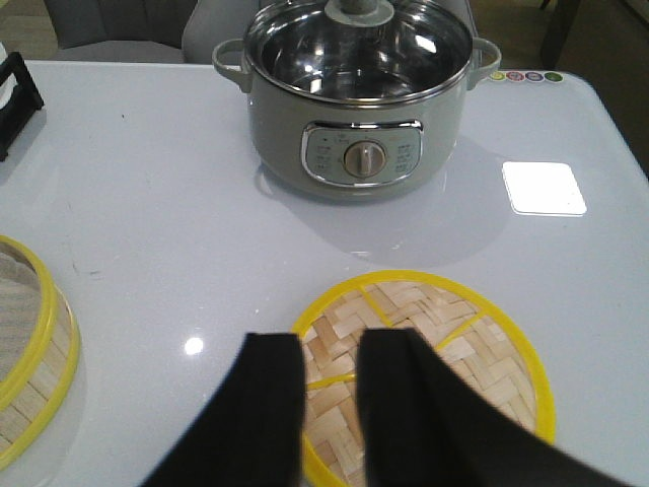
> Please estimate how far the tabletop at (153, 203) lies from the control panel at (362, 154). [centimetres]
24.8 centimetres
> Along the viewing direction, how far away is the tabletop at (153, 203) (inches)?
22.3 inches
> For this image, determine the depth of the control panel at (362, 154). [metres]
0.481 metres
